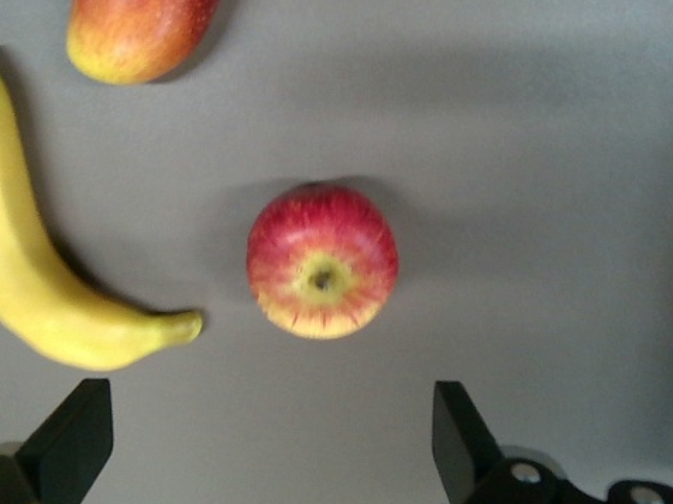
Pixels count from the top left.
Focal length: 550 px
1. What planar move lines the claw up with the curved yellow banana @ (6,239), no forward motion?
14.3 centimeters to the left, 3.4 centimeters up
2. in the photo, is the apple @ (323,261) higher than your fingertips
yes
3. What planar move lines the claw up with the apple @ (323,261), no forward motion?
1.8 centimeters to the right, 2.8 centimeters up
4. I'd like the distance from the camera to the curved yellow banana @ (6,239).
27.7 centimeters
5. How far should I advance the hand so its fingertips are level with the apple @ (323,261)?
9.0 centimeters
